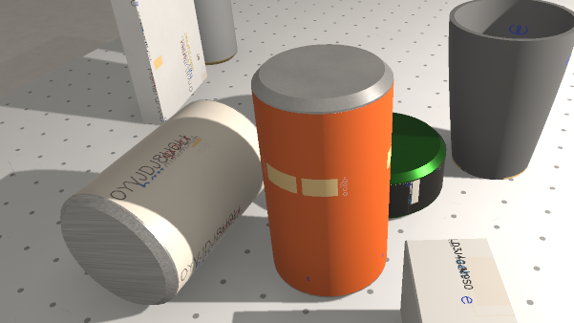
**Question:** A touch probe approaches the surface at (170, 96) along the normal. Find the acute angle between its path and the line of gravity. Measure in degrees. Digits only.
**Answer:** 90

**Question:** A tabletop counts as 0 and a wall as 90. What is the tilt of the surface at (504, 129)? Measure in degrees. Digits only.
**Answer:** 83

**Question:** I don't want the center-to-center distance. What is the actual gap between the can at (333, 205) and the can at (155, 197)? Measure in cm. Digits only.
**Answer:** 1.9

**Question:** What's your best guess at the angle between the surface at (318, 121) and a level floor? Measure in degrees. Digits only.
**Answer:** 90

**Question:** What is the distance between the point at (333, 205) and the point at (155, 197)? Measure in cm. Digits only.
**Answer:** 8.8

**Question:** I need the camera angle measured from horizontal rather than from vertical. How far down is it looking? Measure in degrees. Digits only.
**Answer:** 35

